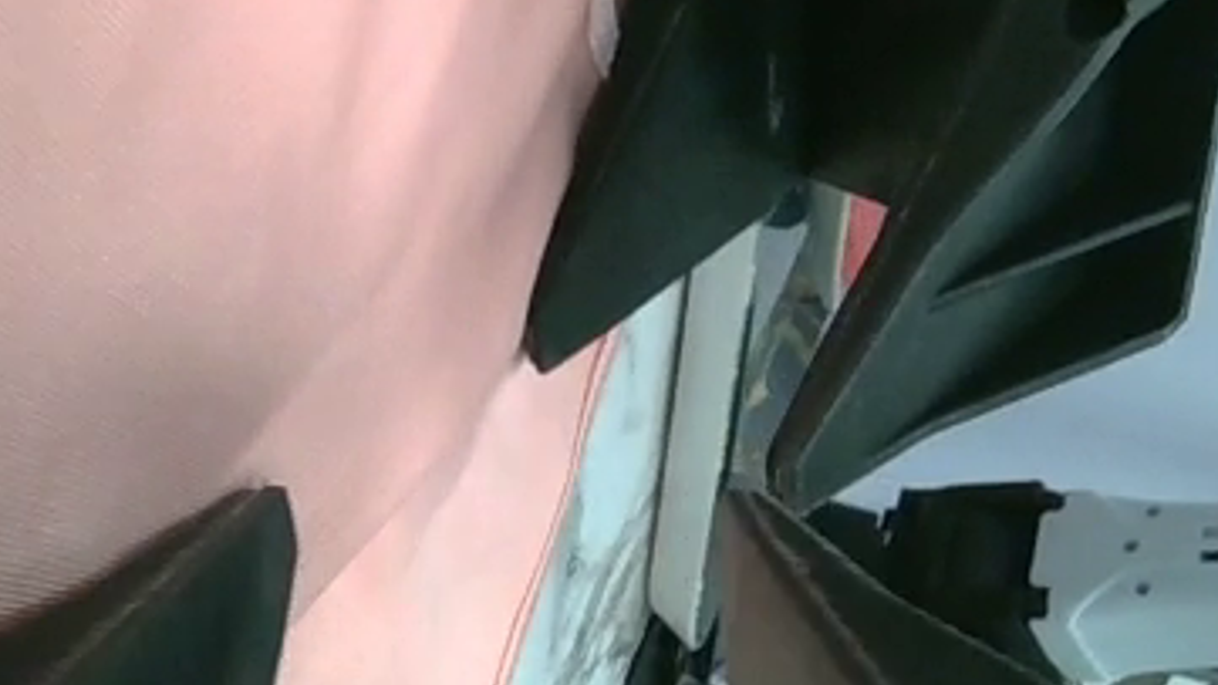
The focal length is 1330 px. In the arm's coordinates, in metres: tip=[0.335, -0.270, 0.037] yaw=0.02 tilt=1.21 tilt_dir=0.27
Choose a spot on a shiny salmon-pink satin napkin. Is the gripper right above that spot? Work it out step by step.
Shiny salmon-pink satin napkin: at (21, 82)
Spot straight below the gripper: (287, 463)
Gap right in the image ~ -0.029 m
Gap up in the image ~ 0.062 m
Image right, in the arm's axes = (cos(yaw), sin(yaw)) = (cos(0.02), sin(0.02)) = (1.000, 0.020)
Image up, in the arm's axes = (-sin(yaw), cos(yaw)) = (-0.020, 1.000)
Move = gap right * image right + gap up * image up = -0.029 * (1.000, 0.020) + 0.062 * (-0.020, 1.000) = (-0.030, 0.061) m
New position = tip + move = (0.335, -0.270) + (-0.030, 0.061) = (0.305, -0.209) m
Distance to move = sqrt((-0.030)**2 + 0.061**2) = 0.068 m
Lined up (within 0.02 m)? 0.068 >= 0.02, so no
